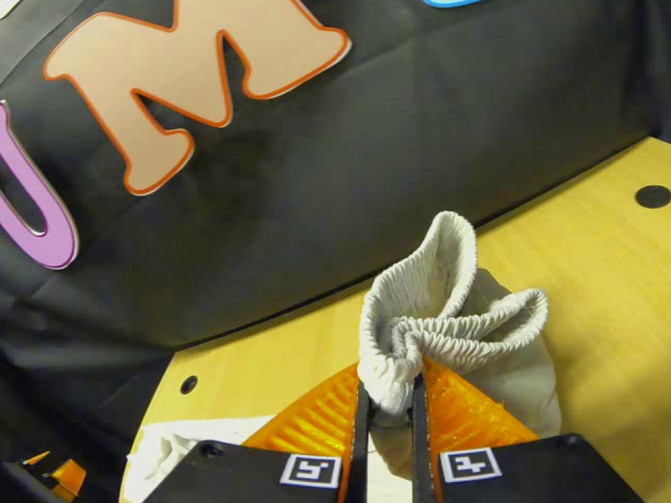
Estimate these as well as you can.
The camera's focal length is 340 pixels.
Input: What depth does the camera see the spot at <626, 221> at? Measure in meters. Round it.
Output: 0.31 m.
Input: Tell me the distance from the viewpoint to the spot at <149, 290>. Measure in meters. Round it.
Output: 0.53 m.
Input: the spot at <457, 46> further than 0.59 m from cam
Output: No.
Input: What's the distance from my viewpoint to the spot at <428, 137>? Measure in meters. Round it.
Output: 0.40 m.
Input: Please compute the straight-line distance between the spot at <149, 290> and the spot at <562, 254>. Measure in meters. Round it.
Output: 0.65 m.
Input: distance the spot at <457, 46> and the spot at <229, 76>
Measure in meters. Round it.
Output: 0.30 m.
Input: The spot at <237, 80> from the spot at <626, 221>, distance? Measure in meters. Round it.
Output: 0.55 m.
